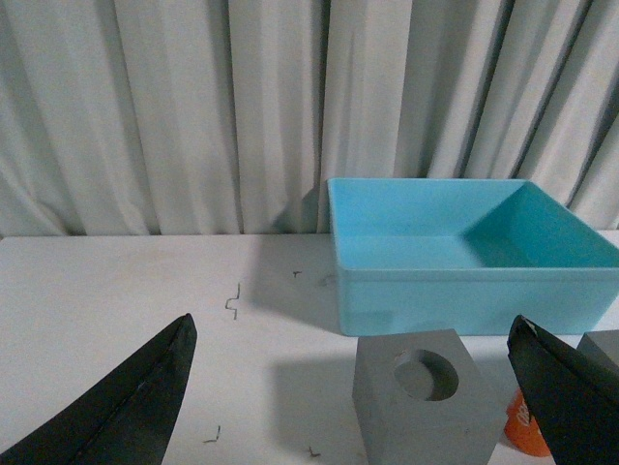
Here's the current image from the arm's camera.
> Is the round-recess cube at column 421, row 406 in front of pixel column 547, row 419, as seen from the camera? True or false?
false
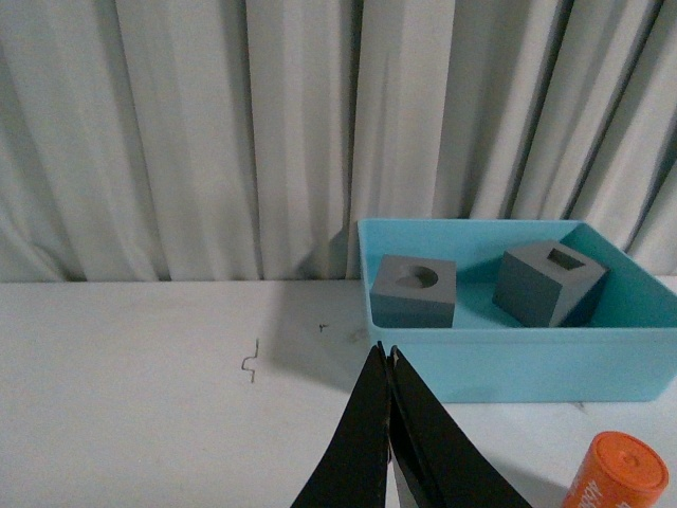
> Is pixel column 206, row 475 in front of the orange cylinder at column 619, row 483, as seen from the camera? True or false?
false
